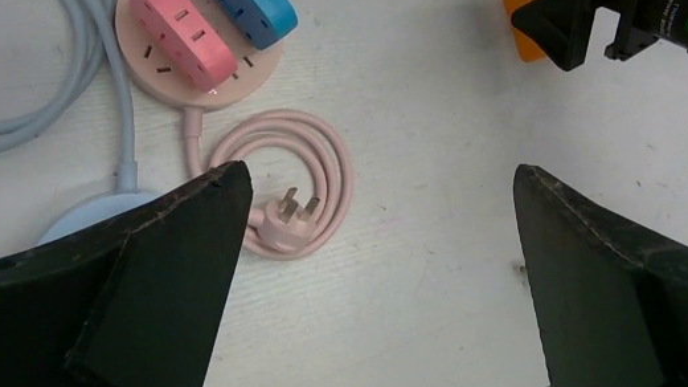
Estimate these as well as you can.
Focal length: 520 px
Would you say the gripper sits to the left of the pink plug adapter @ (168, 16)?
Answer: No
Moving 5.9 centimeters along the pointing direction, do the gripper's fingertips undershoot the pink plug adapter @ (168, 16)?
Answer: Yes
